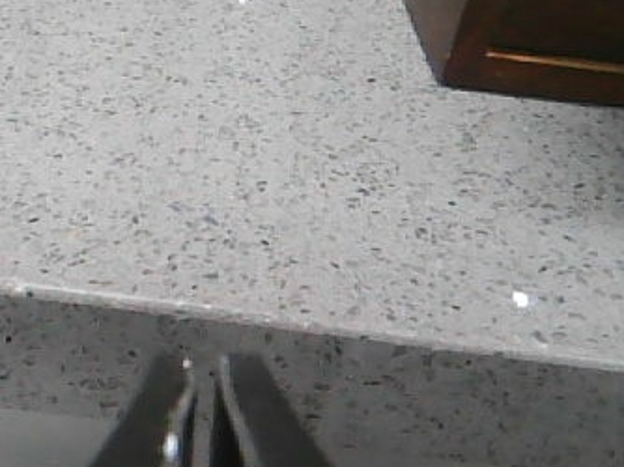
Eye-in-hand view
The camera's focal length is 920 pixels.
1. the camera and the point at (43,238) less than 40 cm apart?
yes
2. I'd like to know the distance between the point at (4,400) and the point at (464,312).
10.3 cm
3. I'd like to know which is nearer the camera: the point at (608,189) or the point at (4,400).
the point at (4,400)
